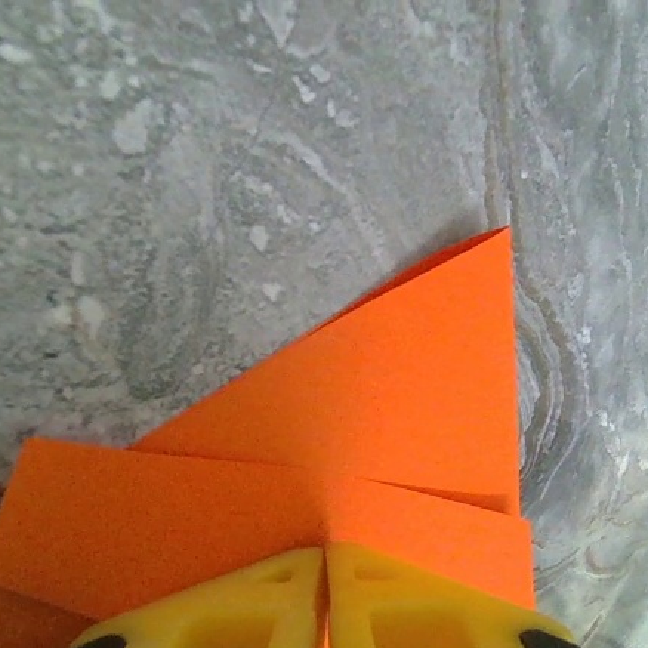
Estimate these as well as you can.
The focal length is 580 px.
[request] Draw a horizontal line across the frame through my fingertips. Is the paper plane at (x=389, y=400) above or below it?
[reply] Above.
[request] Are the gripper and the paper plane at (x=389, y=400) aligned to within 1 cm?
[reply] No.
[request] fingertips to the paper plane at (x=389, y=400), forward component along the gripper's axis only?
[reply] Roughly 7 mm.
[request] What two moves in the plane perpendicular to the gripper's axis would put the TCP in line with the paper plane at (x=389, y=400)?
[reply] Right: 11 mm / up: 28 mm.
